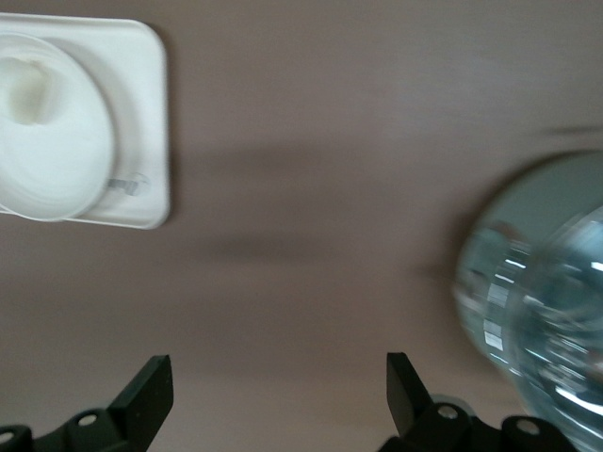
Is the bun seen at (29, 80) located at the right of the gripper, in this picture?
no
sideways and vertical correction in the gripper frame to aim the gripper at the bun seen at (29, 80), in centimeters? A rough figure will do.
left: 29 centimeters, up: 20 centimeters
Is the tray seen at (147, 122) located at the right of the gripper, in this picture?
no
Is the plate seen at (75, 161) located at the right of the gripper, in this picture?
no
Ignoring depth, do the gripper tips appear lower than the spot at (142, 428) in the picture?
no
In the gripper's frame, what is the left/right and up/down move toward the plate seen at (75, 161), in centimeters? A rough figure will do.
left: 25 centimeters, up: 11 centimeters
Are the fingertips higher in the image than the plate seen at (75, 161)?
no
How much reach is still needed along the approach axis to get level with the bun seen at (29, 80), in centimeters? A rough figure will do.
around 27 centimeters
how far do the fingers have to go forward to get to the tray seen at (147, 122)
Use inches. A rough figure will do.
around 10 inches
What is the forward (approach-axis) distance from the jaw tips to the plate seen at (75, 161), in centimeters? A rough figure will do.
around 28 centimeters
